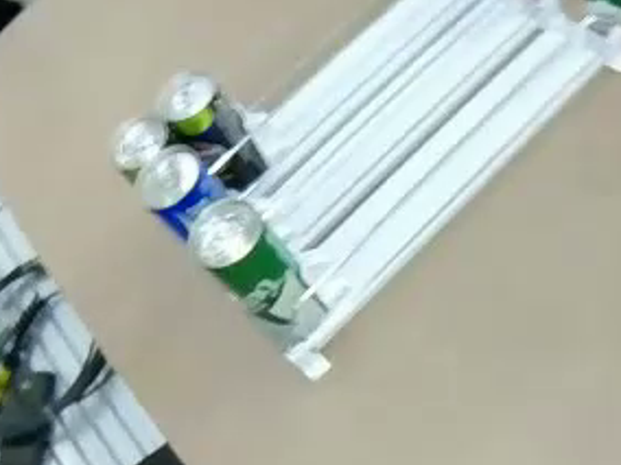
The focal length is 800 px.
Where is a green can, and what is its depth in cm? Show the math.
Location: (235, 243)
Endpoints: (234, 292), (280, 245)
Apparent size = sqrt((280 - 234)^2 + (292 - 245)^2) = 66 px
Physical size ≈ 4.4 cm
Depth = focal length * physical size / apparent size = 800 * 4.4 / 66 = 53.3 cm
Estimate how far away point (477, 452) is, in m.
0.541
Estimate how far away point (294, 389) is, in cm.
60.5
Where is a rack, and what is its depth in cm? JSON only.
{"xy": [394, 134], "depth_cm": 68.0}
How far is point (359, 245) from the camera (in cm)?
63.6
